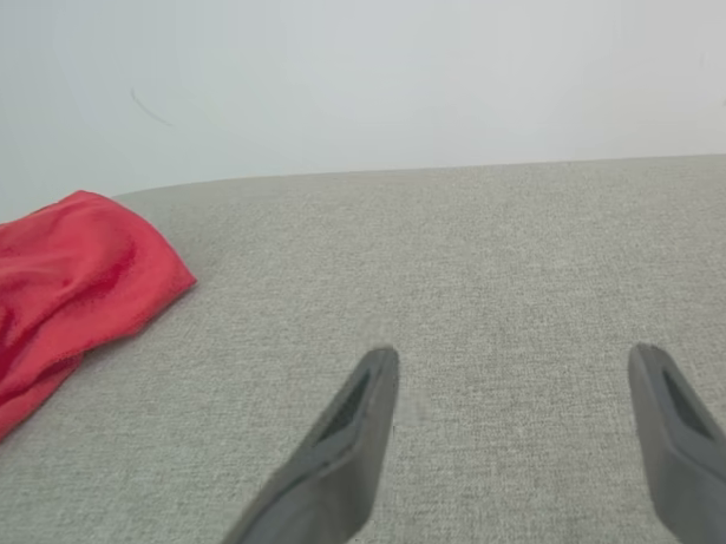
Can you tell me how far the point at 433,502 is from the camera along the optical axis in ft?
0.59

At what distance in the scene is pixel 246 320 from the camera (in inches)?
11.23

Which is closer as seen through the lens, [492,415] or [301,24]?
[492,415]

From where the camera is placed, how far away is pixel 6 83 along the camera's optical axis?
664 mm

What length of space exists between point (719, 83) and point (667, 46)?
0.07 metres

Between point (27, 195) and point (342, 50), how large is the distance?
1.260 ft

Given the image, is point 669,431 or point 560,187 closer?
point 669,431

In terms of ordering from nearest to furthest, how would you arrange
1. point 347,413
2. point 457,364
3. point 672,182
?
point 347,413 → point 457,364 → point 672,182

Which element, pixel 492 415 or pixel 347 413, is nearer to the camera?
pixel 347 413

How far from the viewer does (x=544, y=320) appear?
0.24 metres

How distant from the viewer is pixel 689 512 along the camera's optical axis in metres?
0.07

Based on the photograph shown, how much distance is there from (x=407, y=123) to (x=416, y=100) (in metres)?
0.02

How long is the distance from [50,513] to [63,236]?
0.15 metres

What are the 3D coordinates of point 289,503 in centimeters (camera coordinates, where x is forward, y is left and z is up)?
(7.4, 0.9, -3.0)

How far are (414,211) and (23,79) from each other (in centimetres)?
48.5

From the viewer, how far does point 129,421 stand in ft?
0.80

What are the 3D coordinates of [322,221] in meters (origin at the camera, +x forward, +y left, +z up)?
(0.370, 0.022, 0.030)

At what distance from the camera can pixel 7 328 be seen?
27.7 centimetres

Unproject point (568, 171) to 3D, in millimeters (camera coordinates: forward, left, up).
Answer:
(385, -139, 70)

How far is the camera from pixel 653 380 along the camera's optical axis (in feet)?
0.28

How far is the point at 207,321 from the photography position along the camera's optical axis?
0.29m

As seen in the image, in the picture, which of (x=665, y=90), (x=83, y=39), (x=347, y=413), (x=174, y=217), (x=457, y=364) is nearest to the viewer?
(x=347, y=413)

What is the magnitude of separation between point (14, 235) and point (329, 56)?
362 millimetres
